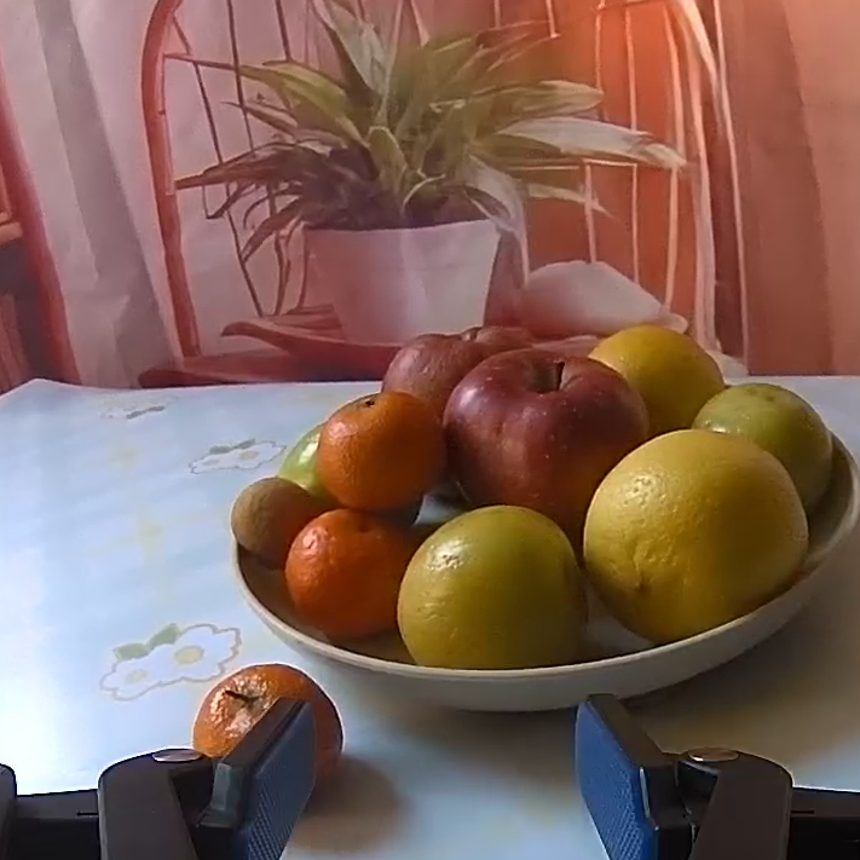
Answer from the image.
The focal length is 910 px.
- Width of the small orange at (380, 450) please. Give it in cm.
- 3.7 cm
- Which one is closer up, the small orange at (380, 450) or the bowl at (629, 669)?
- the bowl
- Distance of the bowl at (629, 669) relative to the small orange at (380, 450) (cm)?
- 9.6 cm
